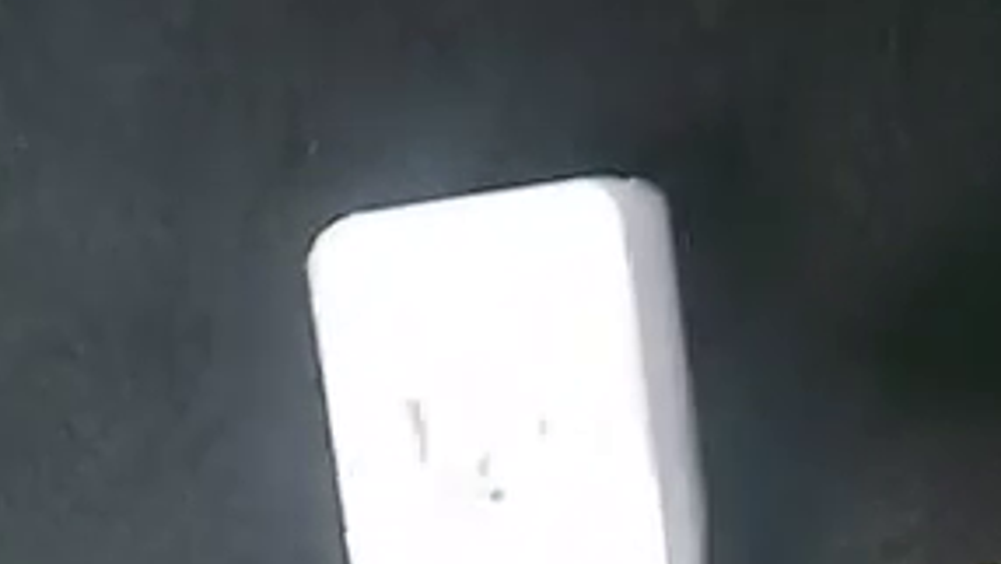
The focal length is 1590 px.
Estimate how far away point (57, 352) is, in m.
0.183
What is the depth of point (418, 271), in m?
0.147
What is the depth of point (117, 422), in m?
0.182
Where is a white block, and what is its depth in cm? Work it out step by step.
Position in the image: (512, 439)
Edge pixels: (345, 519), (699, 474)
Size in the image = sqrt((699 - 345)**2 + (519 - 474)**2) = 357 px
Actual size ~ 3.4 cm
Depth = focal length * actual size / size in the image = 1590 * 3.4 / 357 = 15.1 cm
